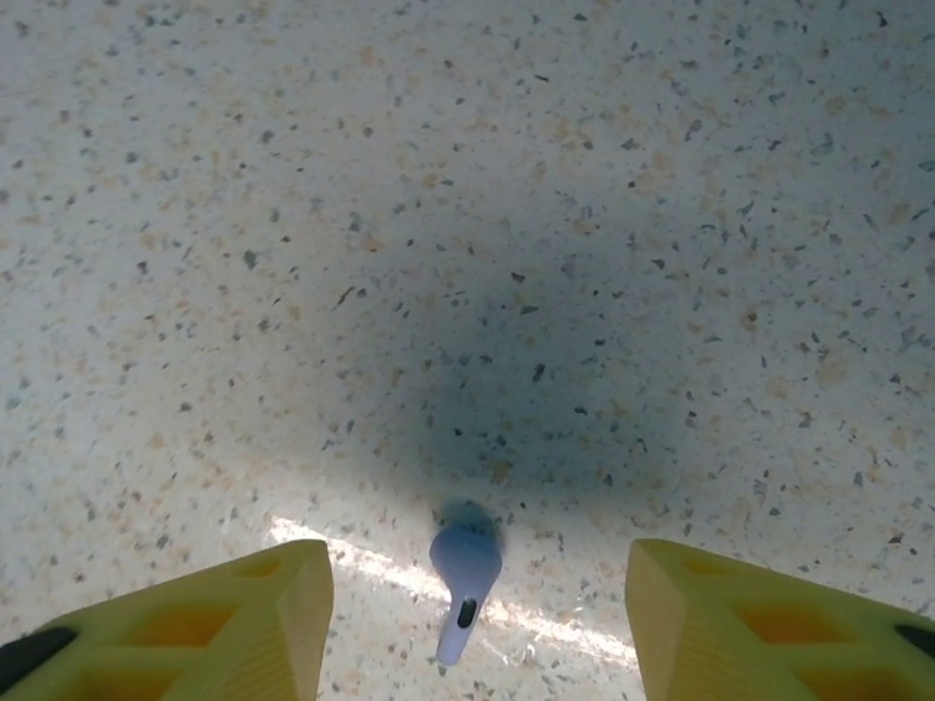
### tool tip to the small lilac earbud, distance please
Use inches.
approx. 1.4 inches

